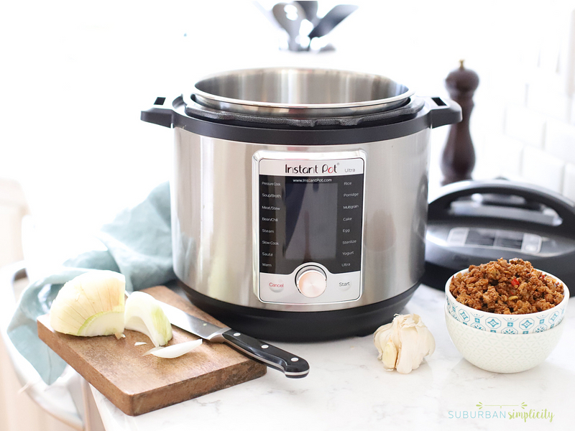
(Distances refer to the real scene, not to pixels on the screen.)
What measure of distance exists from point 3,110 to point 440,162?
3.93ft

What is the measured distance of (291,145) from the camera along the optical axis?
0.65m

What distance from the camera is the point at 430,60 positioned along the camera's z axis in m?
1.77

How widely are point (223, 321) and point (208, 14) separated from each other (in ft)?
4.60

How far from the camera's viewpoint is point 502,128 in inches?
50.9

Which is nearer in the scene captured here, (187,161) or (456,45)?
(187,161)

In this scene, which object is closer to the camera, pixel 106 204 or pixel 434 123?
pixel 434 123

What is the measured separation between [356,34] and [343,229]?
1.54m

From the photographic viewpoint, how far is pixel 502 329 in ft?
2.11

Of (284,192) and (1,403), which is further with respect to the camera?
(1,403)

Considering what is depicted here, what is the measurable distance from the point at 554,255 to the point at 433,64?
1.02 m

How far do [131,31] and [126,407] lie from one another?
148 cm

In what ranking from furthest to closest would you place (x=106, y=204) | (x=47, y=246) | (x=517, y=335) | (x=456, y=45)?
(x=456, y=45)
(x=106, y=204)
(x=47, y=246)
(x=517, y=335)

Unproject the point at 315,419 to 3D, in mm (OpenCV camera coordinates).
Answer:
(29, 207, 616)

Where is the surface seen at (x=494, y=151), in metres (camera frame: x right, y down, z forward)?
(0.45, -0.14, 1.33)

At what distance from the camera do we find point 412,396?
0.65m

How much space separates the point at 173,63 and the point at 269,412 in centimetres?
143

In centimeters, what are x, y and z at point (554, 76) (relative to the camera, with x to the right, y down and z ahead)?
(48, -25, 109)

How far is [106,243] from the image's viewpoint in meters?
0.89

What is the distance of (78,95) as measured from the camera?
179cm

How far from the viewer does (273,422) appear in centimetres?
61

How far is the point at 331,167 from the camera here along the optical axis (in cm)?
66

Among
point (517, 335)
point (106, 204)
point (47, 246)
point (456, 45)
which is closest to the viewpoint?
point (517, 335)
